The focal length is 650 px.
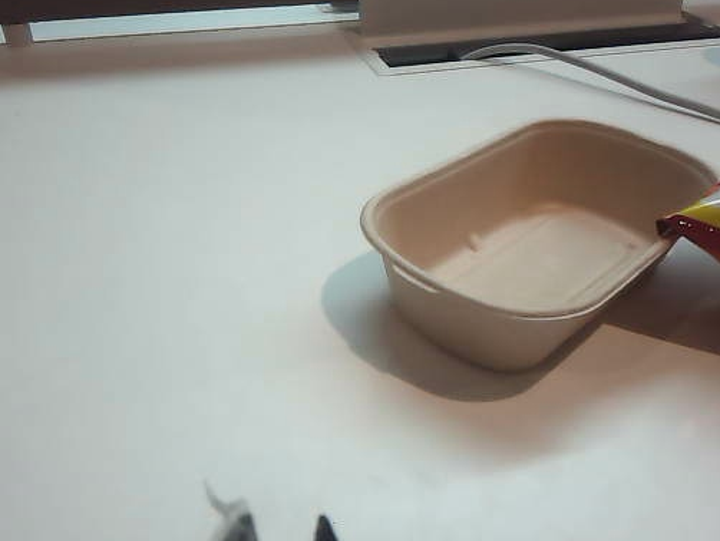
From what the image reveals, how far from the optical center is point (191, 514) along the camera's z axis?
22.6 centimetres

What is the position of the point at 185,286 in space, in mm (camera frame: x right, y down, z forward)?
(-88, 8, 327)

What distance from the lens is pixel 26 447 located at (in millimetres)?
247

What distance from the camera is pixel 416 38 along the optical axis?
647 mm

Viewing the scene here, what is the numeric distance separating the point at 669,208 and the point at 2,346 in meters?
0.336

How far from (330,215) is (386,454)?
0.563 feet

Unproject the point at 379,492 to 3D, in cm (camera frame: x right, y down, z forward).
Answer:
(0.7, 8.1, 23.5)

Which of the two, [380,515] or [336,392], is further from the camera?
[336,392]

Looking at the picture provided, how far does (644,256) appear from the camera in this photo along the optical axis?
271 millimetres

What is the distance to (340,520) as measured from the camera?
226 mm

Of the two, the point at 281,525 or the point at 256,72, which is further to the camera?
the point at 256,72

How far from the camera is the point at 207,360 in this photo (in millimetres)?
285

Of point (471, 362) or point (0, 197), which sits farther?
point (0, 197)

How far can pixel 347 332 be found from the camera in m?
0.303

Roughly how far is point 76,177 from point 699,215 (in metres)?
0.351

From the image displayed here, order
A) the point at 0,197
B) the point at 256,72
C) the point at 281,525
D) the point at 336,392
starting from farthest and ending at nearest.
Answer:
the point at 256,72 > the point at 0,197 > the point at 336,392 > the point at 281,525

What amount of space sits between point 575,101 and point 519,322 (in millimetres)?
341

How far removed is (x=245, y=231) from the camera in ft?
1.209

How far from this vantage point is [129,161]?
1.411 ft

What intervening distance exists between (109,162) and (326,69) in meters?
0.225

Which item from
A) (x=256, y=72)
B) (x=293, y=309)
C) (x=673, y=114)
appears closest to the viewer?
(x=293, y=309)

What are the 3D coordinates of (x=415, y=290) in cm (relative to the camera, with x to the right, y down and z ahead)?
(2.2, 0.8, 26.5)

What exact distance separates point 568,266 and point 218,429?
197 millimetres
